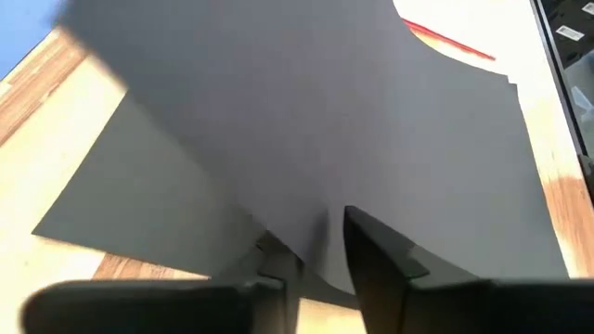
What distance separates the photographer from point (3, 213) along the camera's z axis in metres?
0.135

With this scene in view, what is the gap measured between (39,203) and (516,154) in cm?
31.9

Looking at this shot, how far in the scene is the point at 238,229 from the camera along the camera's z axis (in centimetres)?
16.1

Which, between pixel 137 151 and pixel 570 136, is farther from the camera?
pixel 570 136

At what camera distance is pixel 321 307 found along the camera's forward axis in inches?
6.04

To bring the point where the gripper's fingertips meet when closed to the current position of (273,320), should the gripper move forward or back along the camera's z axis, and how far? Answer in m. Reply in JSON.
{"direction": "back", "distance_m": 0.067}

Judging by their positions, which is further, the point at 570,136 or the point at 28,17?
the point at 570,136

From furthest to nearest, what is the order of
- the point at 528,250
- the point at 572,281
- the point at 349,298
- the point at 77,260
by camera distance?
the point at 528,250, the point at 349,298, the point at 77,260, the point at 572,281

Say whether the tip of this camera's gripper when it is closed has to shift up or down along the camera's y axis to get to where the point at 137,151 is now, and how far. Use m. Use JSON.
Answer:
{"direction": "up", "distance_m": 0.029}

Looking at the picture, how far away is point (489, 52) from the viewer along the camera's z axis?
1.008ft

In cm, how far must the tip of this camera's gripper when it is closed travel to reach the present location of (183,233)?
8.2

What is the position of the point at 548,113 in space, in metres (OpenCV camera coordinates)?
(0.240, -0.054, 0.285)

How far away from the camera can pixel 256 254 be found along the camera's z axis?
2.68 inches

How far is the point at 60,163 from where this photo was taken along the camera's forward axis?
0.497 feet

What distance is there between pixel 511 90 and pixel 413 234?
0.677ft

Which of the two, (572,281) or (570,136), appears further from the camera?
(570,136)

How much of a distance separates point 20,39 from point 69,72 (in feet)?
0.116

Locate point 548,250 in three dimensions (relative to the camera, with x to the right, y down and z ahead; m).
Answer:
(0.174, 0.057, 0.208)

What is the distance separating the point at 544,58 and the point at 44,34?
45.6cm

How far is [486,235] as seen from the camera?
0.653ft

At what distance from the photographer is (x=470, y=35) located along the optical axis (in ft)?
1.026

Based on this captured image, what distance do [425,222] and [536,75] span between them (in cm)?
24.9

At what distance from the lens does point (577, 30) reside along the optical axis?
0.521 meters

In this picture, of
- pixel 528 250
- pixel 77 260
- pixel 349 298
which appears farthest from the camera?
pixel 528 250

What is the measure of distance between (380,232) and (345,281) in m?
0.085

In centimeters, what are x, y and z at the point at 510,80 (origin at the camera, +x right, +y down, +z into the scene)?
(20.8, -8.8, 29.3)

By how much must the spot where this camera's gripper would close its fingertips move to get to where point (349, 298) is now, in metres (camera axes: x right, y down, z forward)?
(0.017, 0.049, 0.050)
